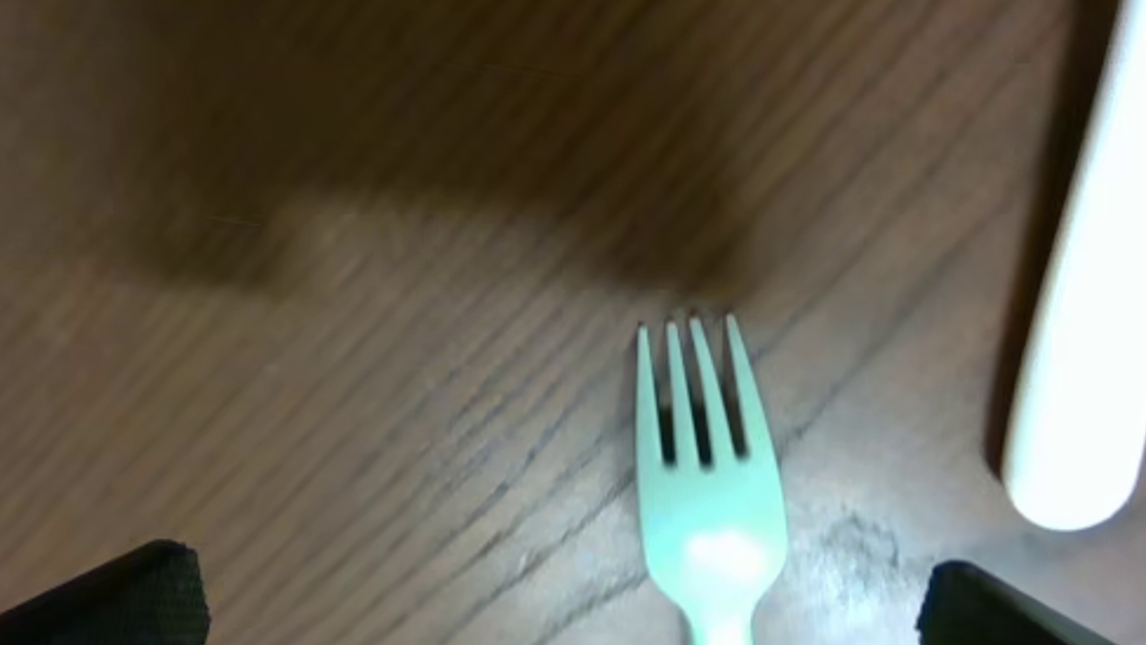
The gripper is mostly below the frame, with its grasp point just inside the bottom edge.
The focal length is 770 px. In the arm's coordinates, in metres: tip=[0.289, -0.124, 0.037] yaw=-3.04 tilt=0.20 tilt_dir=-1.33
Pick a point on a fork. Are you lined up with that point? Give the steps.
Fork: at (711, 490)
Spot straight below the gripper: (563, 458)
Error right in the picture ≈ 0.026 m
Error up in the picture ≈ -0.001 m
Picture right, in the arm's axes = (cos(yaw), sin(yaw)) = (cos(-3.04), sin(-3.04)) = (-0.995, -0.101)
Picture up, in the arm's axes = (-sin(yaw), cos(yaw)) = (0.101, -0.995)
Move = error right · picture right + error up · picture up = 0.026 · (-0.995, -0.101) + (-0.001) · (0.101, -0.995) = (-0.026, -0.002) m
Target = tip + move = (0.289, -0.124) + (-0.026, -0.002) = (0.263, -0.126) m
Length of the move = √((-0.026)² + (-0.002)²) = 0.026 m
Lined up (within 0.02 m)? 0.026 ≥ 0.02, so no
